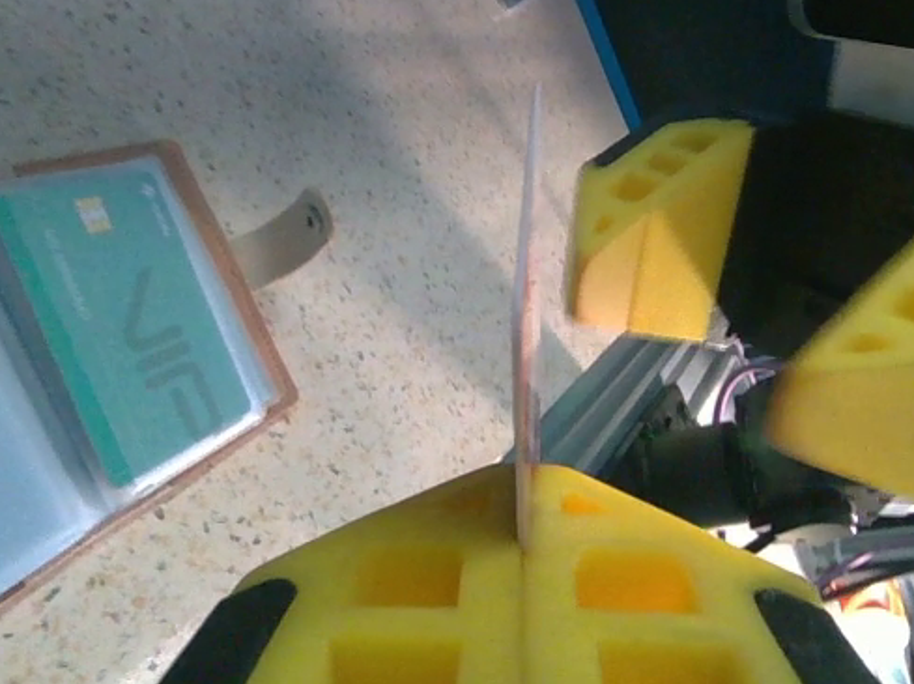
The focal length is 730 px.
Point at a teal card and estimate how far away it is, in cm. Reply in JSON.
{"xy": [94, 243], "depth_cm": 21.2}
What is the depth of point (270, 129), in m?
0.301
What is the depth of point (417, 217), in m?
0.367
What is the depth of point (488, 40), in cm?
49.6
